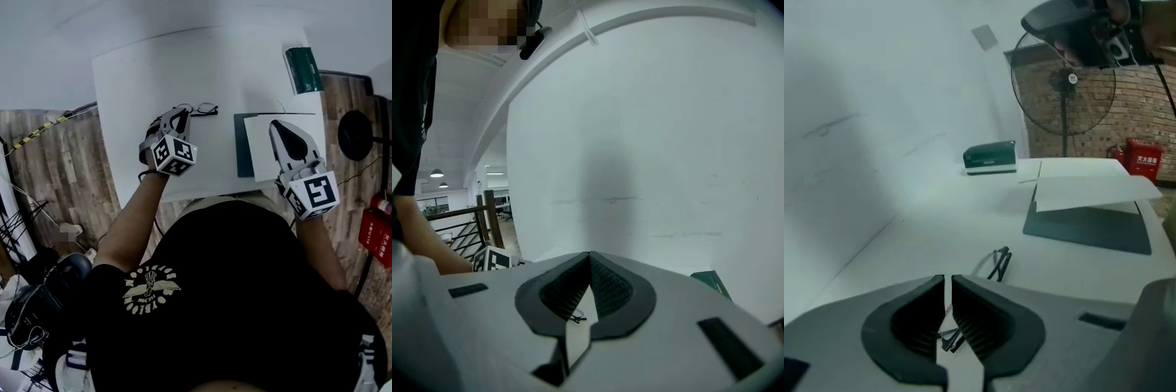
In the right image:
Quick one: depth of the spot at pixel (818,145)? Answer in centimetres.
Roughly 16.9 centimetres.
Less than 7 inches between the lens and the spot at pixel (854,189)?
No.
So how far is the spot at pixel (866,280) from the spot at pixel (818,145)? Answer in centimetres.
Roughly 29.1 centimetres.
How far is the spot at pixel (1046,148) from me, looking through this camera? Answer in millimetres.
Roughly 1540 millimetres.
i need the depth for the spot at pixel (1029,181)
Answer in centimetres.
Roughly 36.6 centimetres.
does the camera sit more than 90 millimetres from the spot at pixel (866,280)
Yes.
